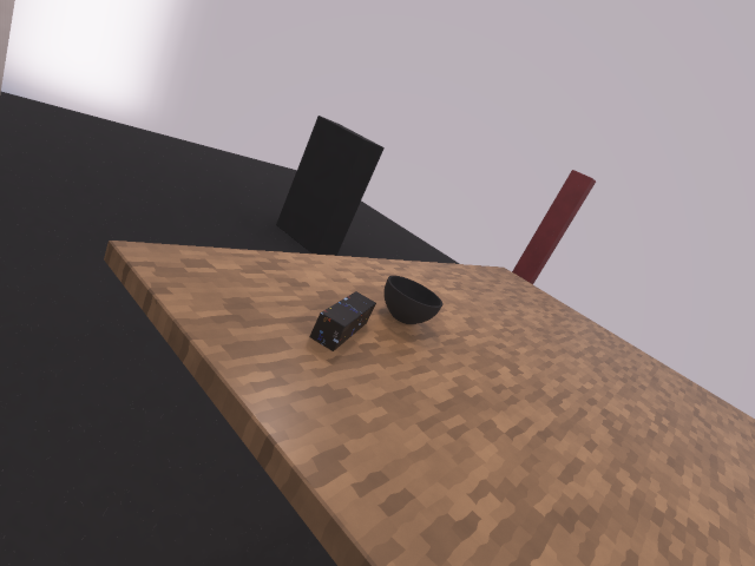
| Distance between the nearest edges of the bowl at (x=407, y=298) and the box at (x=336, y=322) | 50 mm |
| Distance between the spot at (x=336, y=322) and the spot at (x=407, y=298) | 171 mm |
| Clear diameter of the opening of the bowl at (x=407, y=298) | 89 mm |
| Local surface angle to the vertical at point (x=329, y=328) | 0° |
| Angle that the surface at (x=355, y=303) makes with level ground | 0° |
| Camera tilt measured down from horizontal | 18° |
